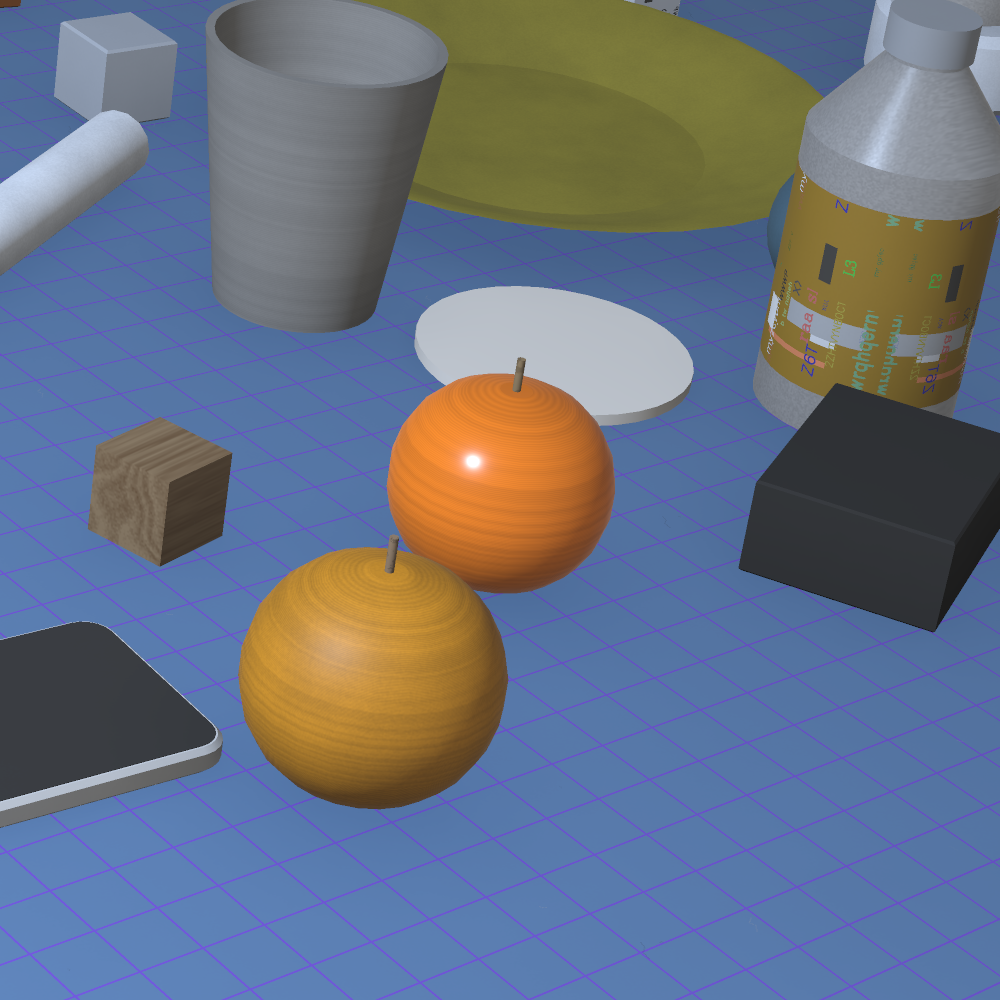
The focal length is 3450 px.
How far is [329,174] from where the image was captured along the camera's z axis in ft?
3.672

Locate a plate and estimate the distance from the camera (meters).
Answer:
(603, 117), 1.351 meters

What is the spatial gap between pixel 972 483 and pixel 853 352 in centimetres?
8.4

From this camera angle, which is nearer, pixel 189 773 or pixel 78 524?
pixel 189 773

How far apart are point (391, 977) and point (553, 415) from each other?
0.208 metres

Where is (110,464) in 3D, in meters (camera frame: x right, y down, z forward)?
(-0.114, -0.010, 1.005)

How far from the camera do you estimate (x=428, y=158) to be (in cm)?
129.0

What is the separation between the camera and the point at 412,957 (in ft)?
2.813

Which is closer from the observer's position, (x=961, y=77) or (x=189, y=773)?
(x=189, y=773)

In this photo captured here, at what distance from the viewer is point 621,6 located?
141.6cm

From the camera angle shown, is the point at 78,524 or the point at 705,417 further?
the point at 705,417

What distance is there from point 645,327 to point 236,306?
5.60 inches

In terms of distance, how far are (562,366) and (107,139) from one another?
18.9 cm

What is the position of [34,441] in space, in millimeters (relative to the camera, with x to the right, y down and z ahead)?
(-143, -18, 1062)

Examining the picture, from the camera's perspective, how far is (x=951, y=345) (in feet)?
3.719

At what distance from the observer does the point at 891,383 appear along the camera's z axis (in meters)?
1.130

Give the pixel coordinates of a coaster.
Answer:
(559, 348)

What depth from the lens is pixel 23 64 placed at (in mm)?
1323

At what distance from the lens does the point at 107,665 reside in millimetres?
940
